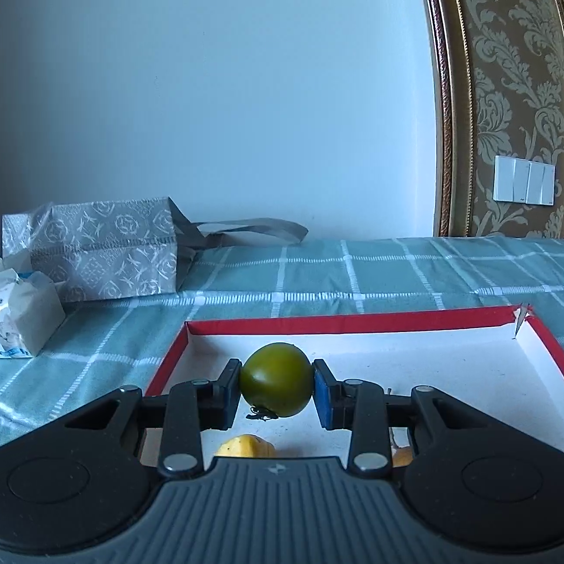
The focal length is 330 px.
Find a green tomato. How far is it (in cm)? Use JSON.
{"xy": [276, 378], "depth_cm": 13.4}
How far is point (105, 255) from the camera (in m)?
0.376
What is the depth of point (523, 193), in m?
0.494
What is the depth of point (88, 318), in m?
0.355
